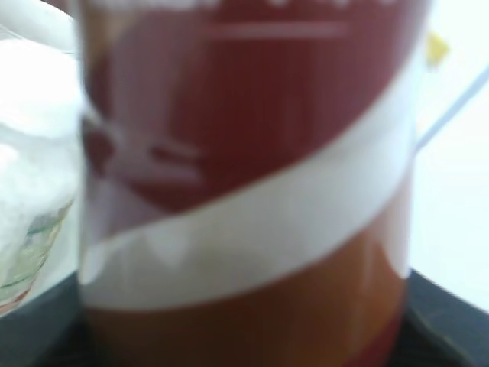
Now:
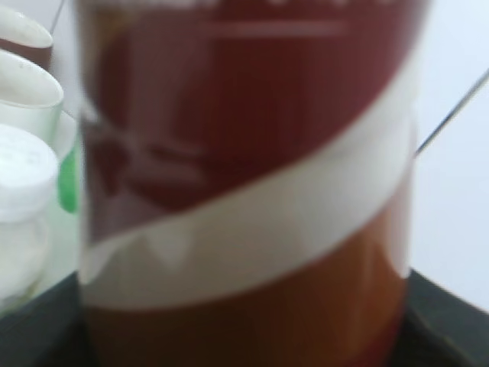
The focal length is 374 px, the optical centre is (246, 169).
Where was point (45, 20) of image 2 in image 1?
out of view
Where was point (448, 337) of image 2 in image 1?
on the gripper
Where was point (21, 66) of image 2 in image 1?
[51, 14]
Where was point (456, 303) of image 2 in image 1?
on the gripper
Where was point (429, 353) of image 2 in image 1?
on the gripper
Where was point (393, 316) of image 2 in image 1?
on the gripper
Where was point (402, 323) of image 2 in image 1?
on the gripper
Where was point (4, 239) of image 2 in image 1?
[41, 161]
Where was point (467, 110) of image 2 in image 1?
out of view
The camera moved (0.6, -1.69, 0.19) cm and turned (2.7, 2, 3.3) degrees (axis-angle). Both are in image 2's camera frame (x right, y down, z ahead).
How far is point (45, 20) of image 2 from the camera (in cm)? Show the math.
Match in image 1: out of view, so can't triangulate
Depth by eye ≈ 41.6 cm
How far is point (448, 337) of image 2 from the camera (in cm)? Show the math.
Match in image 1: it moves with the camera, so can't triangulate
Depth by eye ≈ 6.2 cm
